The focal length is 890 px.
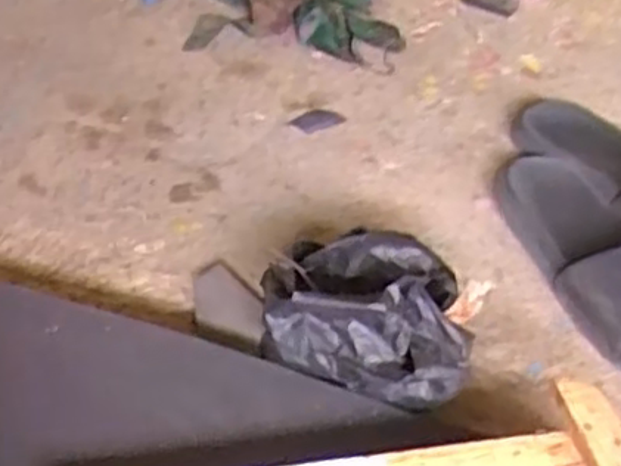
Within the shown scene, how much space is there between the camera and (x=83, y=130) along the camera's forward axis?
89.7 cm

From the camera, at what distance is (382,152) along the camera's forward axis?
91.3 cm

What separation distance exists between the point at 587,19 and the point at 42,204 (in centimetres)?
69.0

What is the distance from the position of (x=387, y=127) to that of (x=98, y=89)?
310 mm

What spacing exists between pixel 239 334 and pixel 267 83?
0.360 meters

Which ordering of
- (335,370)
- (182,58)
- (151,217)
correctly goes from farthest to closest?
1. (182,58)
2. (151,217)
3. (335,370)

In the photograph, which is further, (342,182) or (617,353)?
(342,182)

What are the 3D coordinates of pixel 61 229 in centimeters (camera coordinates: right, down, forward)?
(-22.8, -0.3, 79.6)

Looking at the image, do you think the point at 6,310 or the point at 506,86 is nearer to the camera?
the point at 6,310

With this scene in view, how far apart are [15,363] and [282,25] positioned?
55.0cm

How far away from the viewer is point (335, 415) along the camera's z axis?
0.648 meters

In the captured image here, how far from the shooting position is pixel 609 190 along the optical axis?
0.858 m

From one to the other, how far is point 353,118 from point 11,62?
0.389 meters

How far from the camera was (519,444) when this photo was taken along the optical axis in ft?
1.958

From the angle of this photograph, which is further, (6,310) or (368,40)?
(368,40)

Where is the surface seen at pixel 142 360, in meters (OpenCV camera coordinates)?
(-0.128, 0.096, 0.667)

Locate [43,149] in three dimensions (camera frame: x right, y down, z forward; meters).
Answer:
(-0.267, -0.083, 0.863)

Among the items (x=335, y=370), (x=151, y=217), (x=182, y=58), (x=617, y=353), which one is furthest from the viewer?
(x=182, y=58)

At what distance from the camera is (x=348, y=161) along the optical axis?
90.0 cm

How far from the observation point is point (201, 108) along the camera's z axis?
93.6 cm

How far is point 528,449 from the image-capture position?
59.6 centimetres

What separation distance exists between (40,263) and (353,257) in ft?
0.931

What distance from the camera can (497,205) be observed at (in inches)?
34.41
